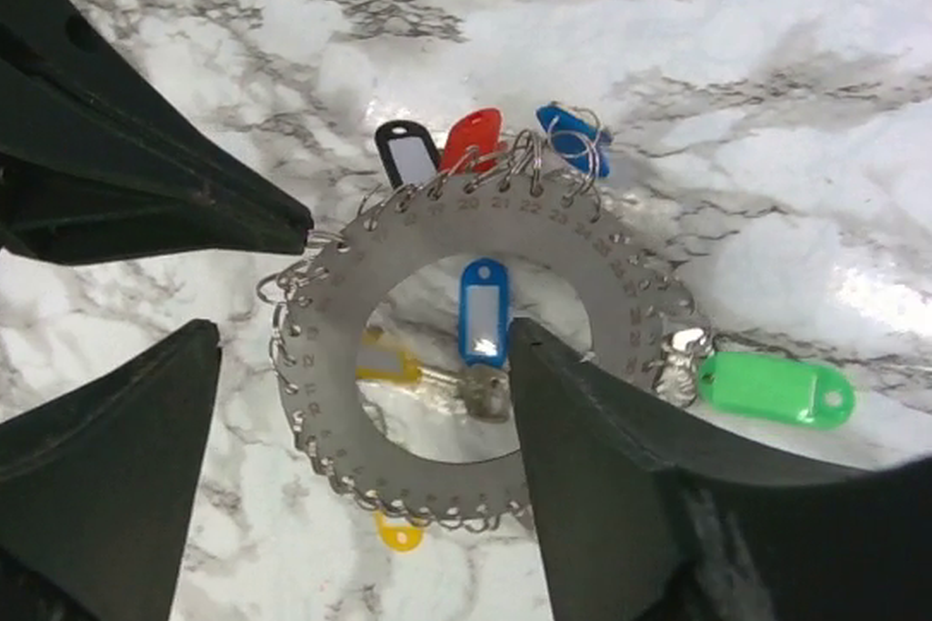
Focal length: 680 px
Left or right: which way does the green tag located at (762,386) travel to reach the blue tag located at (483,285) in this shot?
Answer: left
Relative to the yellow tag located at (404,537), which way is the green tag located at (762,386) in the photo: right or left?
Answer: right
In the photo, is the green tag located at (762,386) further right or further left than the round metal plate located at (483,223)?
Answer: right
Hey, can you tell me if the green tag located at (762,386) is wider than 0.042 m? (yes/no)
Answer: no
Compared to the yellow tag located at (404,537), which way vertically is the round metal plate located at (483,223) in the image, down or up?
Answer: up
